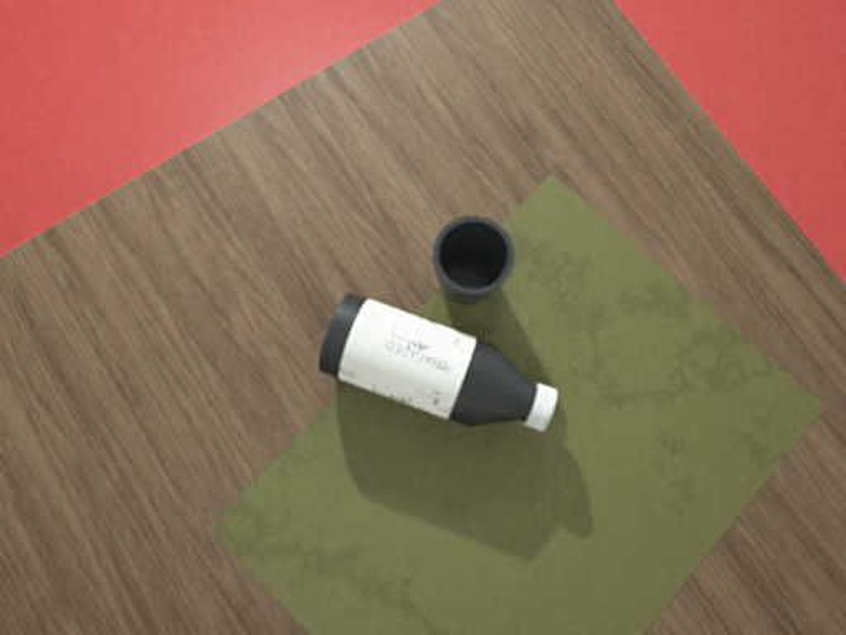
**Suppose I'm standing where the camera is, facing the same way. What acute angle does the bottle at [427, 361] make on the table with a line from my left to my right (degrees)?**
20

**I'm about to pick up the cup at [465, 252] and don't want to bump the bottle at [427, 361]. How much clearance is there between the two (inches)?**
0.9

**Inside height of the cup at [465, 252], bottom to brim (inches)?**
2.4

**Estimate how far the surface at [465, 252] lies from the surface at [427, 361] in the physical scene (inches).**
4.2

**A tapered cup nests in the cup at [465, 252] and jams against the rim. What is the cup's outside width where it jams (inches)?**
1.9

